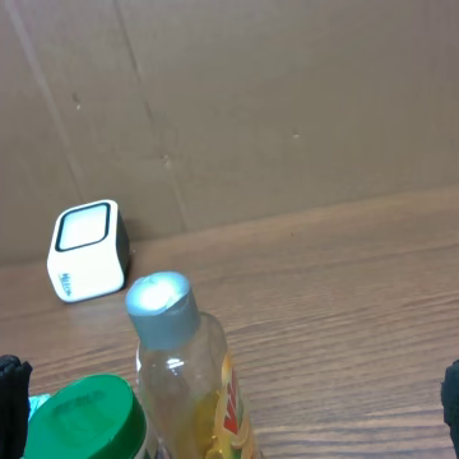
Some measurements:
Relative to the gripper's fingertips, the closer of the silver cap seen at 161,304 and the green-lidded jar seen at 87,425 is the silver cap.
Measured against the yellow bottle, the green-lidded jar falls to the left in the image.
Along the image's vertical axis, the silver cap seen at 161,304 is displaced from the yellow bottle in this direction: up.
